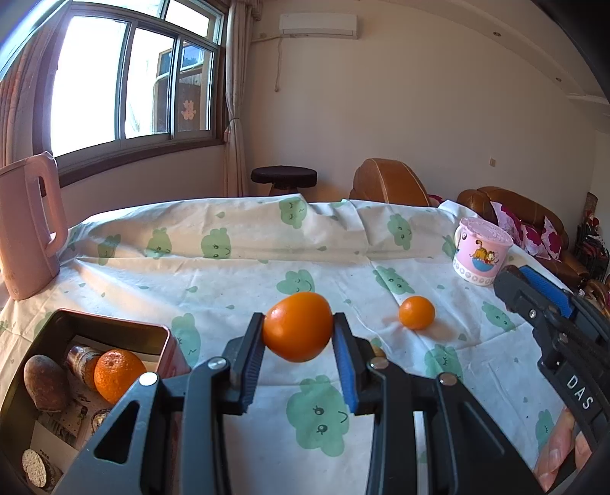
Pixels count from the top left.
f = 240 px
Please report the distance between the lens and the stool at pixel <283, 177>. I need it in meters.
about 1.866m
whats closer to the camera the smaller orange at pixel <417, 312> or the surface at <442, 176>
the smaller orange at pixel <417, 312>
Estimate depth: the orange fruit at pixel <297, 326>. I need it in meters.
about 0.101m
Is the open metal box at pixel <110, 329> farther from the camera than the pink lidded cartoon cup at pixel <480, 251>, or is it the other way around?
the pink lidded cartoon cup
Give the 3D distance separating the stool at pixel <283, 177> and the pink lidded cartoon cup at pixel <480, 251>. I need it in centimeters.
about 178.3cm
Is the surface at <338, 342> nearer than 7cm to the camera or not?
no
